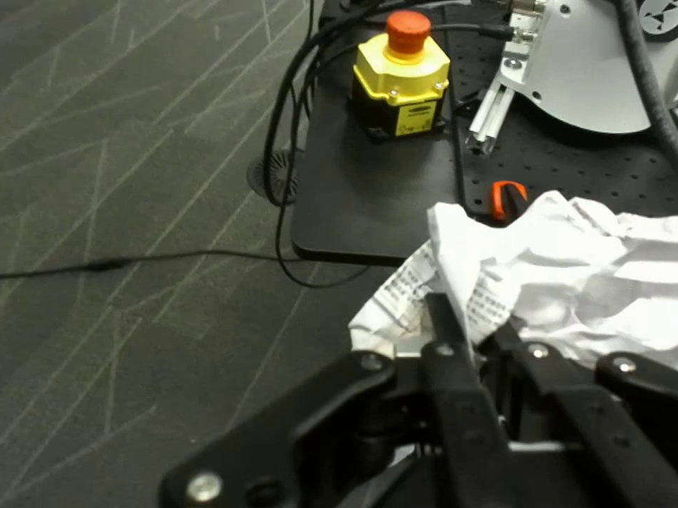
Operator: Which would the camera see as farther away: pixel x=473, y=404 or pixel x=149, y=432?
Robot: Pixel x=149, y=432.
Operator: depth from camera for pixel x=146, y=363
Robot: 112.2 cm.
Operator: How far away does pixel x=277, y=451 sit from the point where this was shot?
Robot: 9.2 cm.
